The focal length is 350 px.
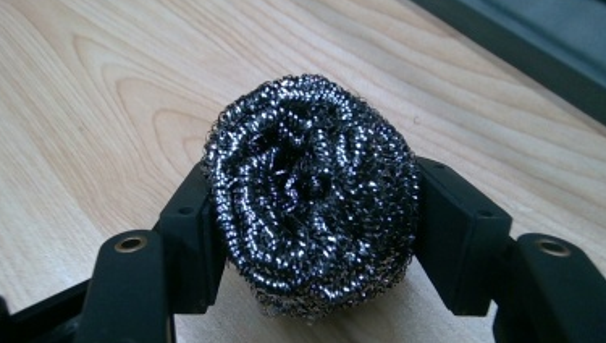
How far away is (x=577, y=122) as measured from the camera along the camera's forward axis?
0.138 metres

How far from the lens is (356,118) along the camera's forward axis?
0.084 metres

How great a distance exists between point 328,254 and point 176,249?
1.27 inches

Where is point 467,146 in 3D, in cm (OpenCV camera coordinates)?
(6.2, -1.0, 13.5)

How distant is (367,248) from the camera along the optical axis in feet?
0.252

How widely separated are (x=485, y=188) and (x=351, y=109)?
7.1cm

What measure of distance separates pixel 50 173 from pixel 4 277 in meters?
0.041

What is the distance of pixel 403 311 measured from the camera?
0.109m

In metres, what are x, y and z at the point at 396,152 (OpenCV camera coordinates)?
(0.022, -0.004, 0.084)

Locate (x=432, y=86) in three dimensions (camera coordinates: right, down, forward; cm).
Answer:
(5.5, -3.6, 15.0)

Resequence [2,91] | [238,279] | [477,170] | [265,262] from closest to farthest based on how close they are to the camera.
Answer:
[265,262] < [238,279] < [477,170] < [2,91]

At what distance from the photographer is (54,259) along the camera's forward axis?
123mm

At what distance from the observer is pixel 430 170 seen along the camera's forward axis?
93 mm

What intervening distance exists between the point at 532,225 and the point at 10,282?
181mm

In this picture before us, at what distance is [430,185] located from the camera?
86 mm

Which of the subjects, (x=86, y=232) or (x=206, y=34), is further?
(x=206, y=34)

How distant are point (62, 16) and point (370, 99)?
0.176 meters

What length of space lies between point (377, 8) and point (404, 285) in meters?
0.134

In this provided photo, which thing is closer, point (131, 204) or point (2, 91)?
point (131, 204)

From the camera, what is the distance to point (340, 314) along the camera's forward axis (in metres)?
0.109

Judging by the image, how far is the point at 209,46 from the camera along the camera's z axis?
17.0 cm

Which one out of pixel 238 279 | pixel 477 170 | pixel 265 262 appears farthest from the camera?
pixel 477 170

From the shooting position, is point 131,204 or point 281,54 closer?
point 131,204
